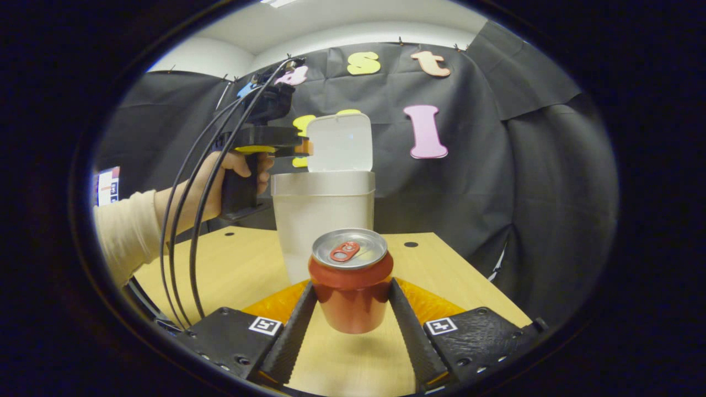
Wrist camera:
From where the picture was taken, the point at <330, 217> is about 303 mm away.
Relative to the camera, the point at <277, 320> sits at a depth of 69 mm.
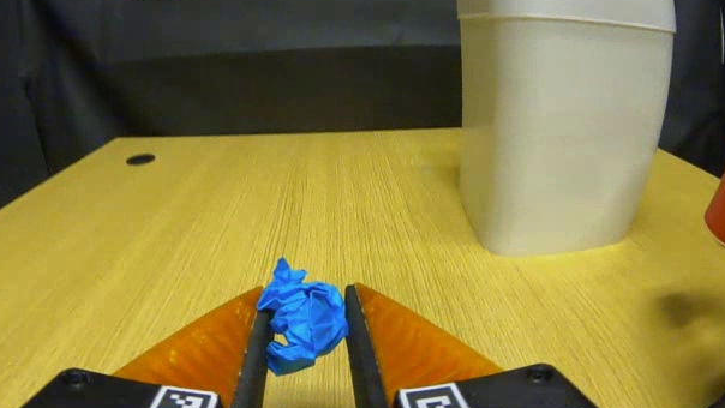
From where the picture was taken, the point at <540, 372> is about 82 mm away.
Relative to the camera, the point at <605, 223> sits at a depth of 327 mm.
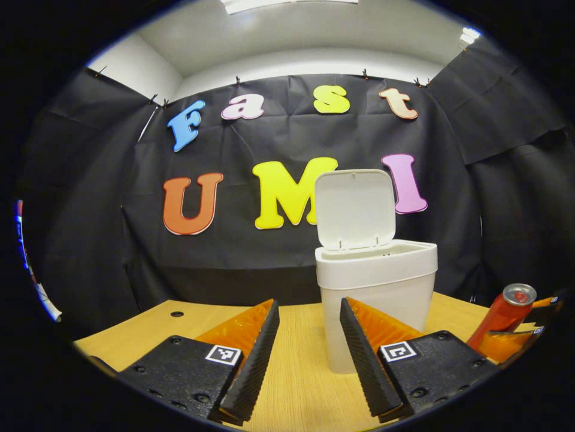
From where the picture was taken, the point at <233, 236> is about 685 mm away.
Relative to the camera, the point at <224, 271> sits at a depth of 643 mm.
